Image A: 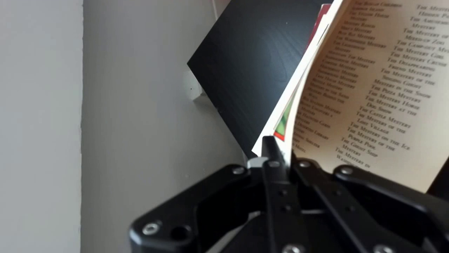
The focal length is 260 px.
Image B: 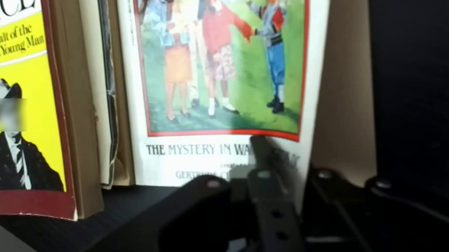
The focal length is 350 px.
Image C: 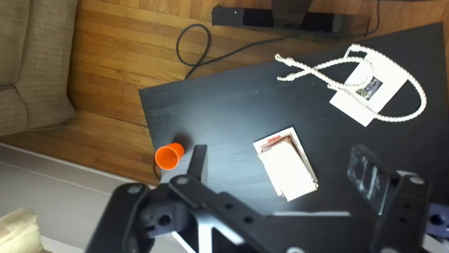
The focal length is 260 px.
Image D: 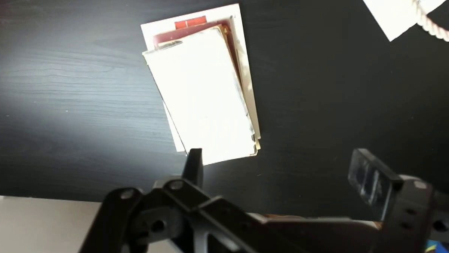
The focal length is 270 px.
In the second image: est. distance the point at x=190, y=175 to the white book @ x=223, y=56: 69 mm
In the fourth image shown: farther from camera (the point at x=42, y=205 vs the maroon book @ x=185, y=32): The point at x=42, y=205
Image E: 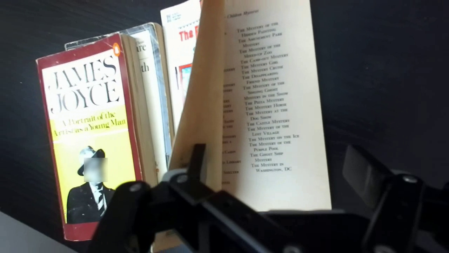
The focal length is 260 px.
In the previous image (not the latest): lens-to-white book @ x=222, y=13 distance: 363 mm
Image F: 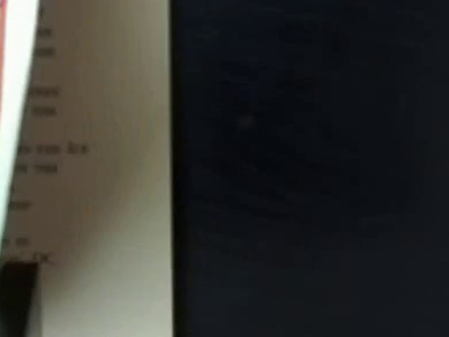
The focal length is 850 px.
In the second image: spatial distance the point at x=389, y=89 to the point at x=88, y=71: 162 mm
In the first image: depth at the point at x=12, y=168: 248 mm
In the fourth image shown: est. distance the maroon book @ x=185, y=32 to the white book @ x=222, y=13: 56 mm
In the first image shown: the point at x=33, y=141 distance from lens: 268 mm
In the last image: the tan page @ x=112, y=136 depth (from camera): 207 mm
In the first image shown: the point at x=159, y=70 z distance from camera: 552 mm
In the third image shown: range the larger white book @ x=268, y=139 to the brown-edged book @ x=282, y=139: 46 mm
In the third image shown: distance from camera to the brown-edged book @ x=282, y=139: 820 mm
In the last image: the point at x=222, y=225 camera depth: 216 mm
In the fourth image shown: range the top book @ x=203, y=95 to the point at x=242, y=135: 76 mm
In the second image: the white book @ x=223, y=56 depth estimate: 184 mm
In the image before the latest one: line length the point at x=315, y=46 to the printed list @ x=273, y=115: 67 mm
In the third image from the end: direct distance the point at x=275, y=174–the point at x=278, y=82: 155 mm
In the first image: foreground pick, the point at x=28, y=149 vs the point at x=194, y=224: The point at x=194, y=224
